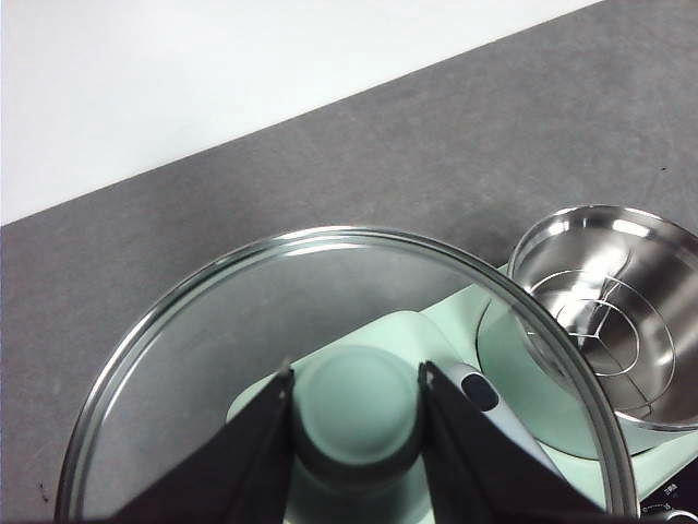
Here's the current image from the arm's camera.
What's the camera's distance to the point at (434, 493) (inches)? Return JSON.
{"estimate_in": 4.1}
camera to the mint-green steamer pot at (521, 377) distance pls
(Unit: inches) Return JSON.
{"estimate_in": 12.9}
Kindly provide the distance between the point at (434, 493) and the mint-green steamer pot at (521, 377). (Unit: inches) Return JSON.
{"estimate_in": 9.6}
